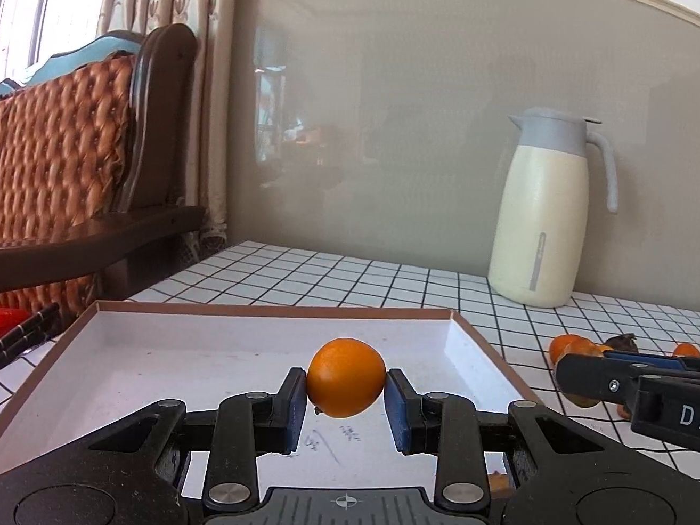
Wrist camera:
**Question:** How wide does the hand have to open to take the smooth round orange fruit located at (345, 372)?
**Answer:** 29 mm

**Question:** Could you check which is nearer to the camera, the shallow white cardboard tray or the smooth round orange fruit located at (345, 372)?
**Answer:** the smooth round orange fruit

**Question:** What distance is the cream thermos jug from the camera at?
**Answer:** 484 mm

